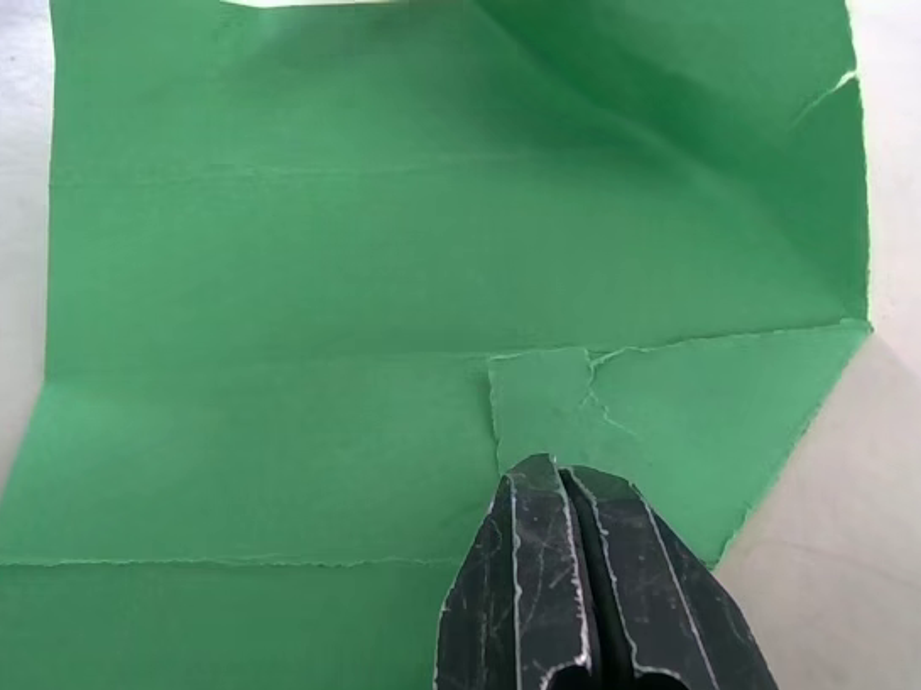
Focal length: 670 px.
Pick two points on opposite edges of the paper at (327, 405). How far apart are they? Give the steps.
True size ~ 14.2 cm
Endpoints: (39, 405), (817, 405)
Size in the image = 817 - 39 = 778 px
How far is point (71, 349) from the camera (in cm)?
12.6
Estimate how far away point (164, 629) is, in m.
0.098
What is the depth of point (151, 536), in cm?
10.5
